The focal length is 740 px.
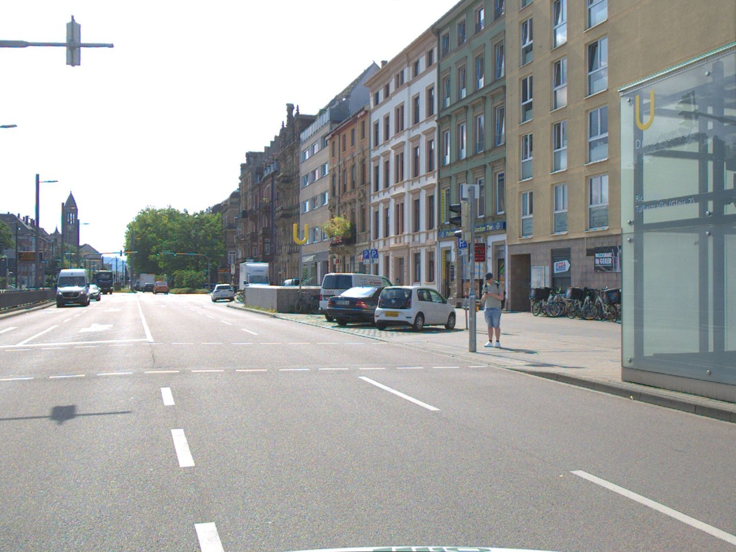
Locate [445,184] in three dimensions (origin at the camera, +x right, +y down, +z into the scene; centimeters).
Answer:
(488, -545, 4639)

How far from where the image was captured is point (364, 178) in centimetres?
6345

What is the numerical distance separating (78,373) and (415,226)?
4109 centimetres

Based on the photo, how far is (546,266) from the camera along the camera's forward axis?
34.9m

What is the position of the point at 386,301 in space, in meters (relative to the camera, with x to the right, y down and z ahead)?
(0.65, 0.86, 25.83)

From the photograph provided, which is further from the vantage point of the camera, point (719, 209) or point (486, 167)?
point (486, 167)

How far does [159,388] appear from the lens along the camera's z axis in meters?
10.4

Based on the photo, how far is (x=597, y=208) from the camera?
31.1 metres

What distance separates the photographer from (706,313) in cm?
965

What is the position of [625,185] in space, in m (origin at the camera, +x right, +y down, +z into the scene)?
(3.92, -1.32, 11.19)

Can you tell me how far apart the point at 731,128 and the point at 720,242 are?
4.56 ft

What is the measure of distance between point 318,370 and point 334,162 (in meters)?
60.2

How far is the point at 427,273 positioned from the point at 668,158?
39.3 m

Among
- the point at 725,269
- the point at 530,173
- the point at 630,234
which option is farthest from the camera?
the point at 530,173

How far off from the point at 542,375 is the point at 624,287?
6.84 feet

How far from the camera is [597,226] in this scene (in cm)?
3138

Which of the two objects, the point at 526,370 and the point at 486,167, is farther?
the point at 486,167

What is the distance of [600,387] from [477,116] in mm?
33187

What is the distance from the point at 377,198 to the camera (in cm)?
5977

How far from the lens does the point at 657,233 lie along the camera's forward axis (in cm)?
1054

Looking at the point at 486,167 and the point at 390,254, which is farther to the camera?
the point at 390,254

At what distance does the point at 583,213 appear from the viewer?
105ft

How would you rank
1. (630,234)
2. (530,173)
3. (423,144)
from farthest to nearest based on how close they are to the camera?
(423,144) > (530,173) > (630,234)
